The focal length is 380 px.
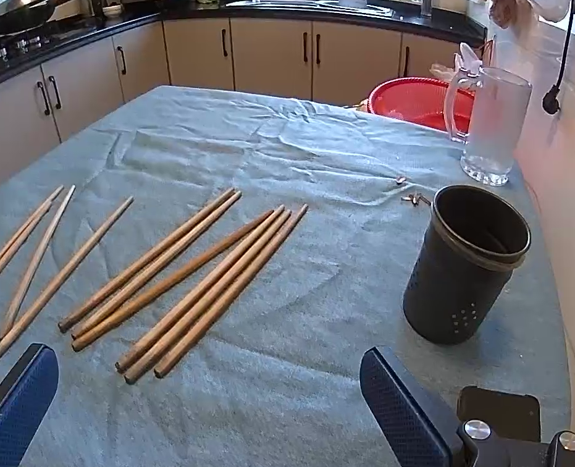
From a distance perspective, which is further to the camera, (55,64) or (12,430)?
(55,64)

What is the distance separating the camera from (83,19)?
1.555 metres

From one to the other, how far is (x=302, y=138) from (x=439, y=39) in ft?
3.696

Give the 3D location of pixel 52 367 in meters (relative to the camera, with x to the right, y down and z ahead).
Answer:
(-0.069, 0.041, 0.093)

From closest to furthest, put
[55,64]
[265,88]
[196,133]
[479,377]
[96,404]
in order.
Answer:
[96,404] → [479,377] → [196,133] → [55,64] → [265,88]

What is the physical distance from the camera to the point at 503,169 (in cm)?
47.4

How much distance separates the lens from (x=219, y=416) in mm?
226

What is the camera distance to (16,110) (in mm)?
934

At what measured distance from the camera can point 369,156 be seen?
51.3 centimetres

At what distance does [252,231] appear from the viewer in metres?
0.369

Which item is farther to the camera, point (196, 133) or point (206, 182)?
point (196, 133)

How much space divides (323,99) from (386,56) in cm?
34.5

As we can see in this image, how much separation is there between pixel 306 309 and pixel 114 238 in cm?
20.2

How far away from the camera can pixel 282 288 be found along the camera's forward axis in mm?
320

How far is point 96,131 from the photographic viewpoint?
55.0 centimetres

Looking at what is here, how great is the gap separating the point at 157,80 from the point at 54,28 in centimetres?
57.1

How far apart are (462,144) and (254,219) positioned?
409 mm

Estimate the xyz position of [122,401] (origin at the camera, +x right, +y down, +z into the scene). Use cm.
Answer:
(-10.8, 11.6, 22.3)

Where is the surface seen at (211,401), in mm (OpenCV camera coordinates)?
(-47, 113, 234)

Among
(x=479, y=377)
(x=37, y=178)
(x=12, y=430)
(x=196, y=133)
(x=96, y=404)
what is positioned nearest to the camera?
(x=12, y=430)

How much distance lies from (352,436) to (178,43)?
5.942 ft

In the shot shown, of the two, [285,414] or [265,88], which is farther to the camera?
[265,88]

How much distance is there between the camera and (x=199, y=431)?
21.6 cm
